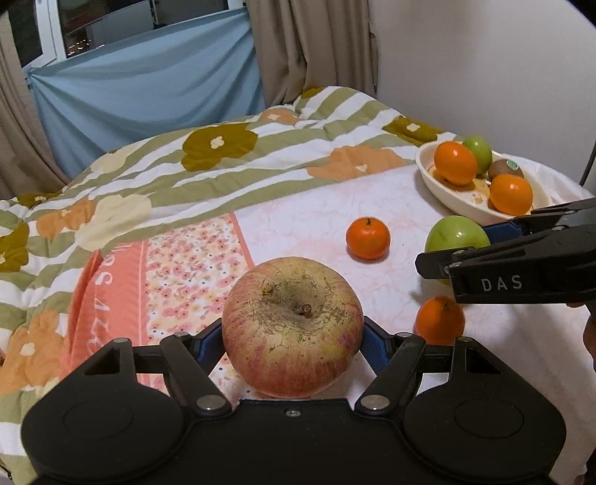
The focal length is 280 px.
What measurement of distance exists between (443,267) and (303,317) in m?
0.10

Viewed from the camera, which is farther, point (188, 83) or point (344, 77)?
point (344, 77)

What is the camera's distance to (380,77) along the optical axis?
1223 mm

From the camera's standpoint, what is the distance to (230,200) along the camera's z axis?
656 millimetres

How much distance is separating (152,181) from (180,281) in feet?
2.20

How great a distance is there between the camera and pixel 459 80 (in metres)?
0.81

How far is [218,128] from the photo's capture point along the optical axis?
2.872ft

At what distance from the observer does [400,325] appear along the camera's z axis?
0.631 feet

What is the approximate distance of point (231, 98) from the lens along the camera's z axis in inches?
49.51

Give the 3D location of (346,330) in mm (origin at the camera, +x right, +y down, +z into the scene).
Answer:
(22, 30, 114)

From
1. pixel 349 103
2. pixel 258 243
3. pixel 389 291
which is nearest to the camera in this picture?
pixel 389 291

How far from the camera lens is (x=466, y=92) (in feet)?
2.69

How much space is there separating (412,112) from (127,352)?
147.8 centimetres

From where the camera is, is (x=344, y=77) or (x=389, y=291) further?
(x=344, y=77)

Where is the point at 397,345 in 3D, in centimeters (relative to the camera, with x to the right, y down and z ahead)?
(4.2, 3.4, 10.3)

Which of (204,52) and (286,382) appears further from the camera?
(204,52)

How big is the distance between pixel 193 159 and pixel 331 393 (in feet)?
2.76

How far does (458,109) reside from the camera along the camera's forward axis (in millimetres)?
901

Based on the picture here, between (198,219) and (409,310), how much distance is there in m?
0.55

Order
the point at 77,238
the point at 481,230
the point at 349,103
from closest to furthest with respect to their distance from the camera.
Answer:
the point at 481,230, the point at 77,238, the point at 349,103

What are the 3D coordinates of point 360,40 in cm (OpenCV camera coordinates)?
(35.0, -113.8, 108.1)

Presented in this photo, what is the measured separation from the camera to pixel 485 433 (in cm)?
4.1

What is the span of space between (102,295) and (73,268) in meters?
0.51
